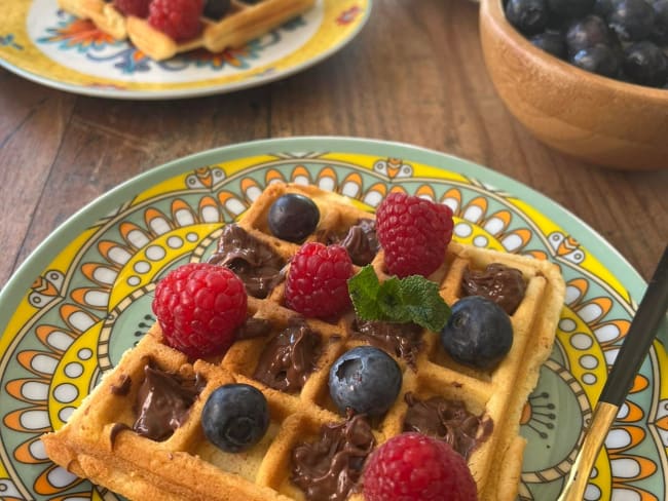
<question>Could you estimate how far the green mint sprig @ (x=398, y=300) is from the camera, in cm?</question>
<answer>24.9 cm</answer>
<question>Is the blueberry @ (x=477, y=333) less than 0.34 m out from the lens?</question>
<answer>Yep</answer>
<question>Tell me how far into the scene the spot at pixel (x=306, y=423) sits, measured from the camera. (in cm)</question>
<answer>23.7 cm</answer>
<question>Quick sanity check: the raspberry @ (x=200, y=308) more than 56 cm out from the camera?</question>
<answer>Nope</answer>
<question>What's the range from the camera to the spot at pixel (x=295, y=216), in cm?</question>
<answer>27.9 cm</answer>
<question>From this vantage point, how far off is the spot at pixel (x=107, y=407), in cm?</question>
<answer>23.9 cm</answer>
